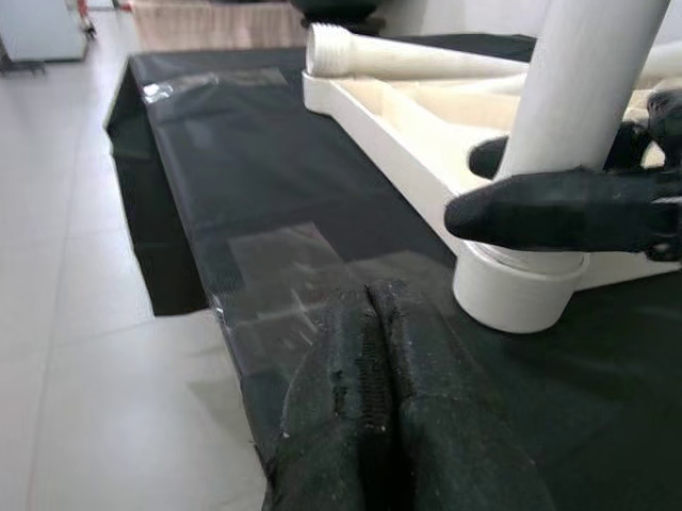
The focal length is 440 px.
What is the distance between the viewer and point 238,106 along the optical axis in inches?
17.05

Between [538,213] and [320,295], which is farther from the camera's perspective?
[320,295]

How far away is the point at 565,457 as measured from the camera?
16.0cm

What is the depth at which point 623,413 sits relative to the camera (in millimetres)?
177

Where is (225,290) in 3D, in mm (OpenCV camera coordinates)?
(-58, 15, 213)

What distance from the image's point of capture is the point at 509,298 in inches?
7.39

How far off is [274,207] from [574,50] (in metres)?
0.188

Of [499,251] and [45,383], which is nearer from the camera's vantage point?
[499,251]

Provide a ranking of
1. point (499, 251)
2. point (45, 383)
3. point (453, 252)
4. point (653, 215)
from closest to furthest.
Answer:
point (653, 215), point (499, 251), point (453, 252), point (45, 383)

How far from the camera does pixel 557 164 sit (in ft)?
0.506

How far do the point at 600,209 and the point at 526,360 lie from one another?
0.281 ft

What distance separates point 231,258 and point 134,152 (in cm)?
52.8

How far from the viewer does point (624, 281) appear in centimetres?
24.2

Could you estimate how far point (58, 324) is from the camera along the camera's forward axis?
1116mm

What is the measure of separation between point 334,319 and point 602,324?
19.2 centimetres

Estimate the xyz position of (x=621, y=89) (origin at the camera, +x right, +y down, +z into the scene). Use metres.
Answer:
(0.091, -0.056, 0.142)

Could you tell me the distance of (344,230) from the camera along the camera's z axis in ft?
0.861

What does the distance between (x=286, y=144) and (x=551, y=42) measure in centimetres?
24.9

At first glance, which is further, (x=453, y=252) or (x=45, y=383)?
(x=45, y=383)

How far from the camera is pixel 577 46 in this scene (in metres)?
0.139

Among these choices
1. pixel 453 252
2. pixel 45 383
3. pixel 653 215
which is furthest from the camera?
pixel 45 383

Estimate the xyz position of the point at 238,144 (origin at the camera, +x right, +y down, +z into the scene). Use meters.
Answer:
(-0.088, -0.095, 0.359)

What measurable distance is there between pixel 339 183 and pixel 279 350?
0.158m
